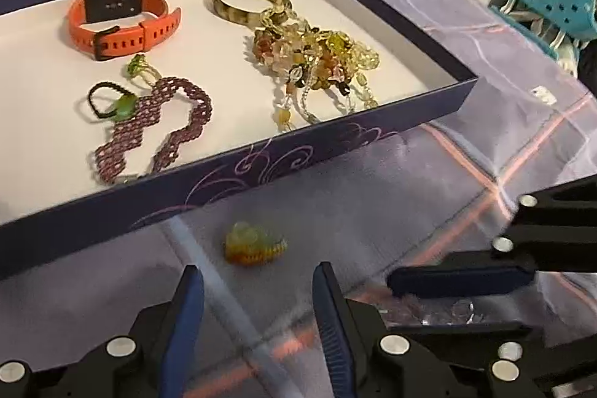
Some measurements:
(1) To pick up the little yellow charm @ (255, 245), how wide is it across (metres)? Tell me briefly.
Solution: About 0.023 m across.
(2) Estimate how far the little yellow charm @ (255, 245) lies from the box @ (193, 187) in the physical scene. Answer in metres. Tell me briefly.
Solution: About 0.032 m, straight-line.
